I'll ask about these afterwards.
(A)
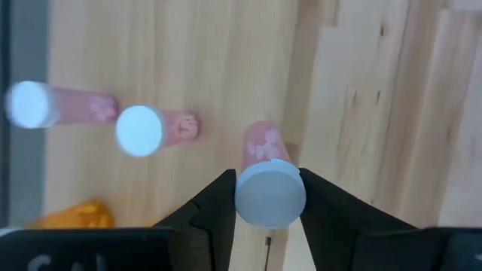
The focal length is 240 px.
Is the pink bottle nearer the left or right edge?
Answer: left
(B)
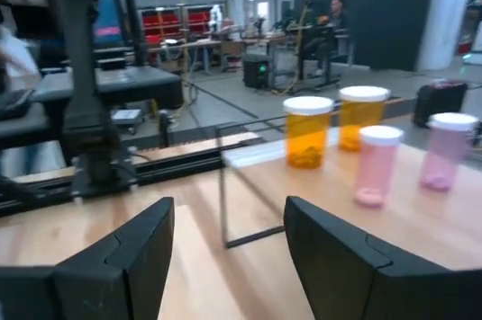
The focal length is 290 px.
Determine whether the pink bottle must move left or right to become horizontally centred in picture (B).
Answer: left
